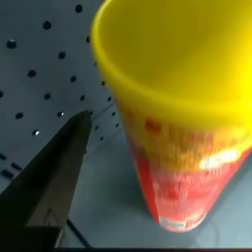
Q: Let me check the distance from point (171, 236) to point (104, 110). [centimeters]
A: 15.4
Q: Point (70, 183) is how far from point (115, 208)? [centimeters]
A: 16.7
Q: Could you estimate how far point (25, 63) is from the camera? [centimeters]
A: 18.4
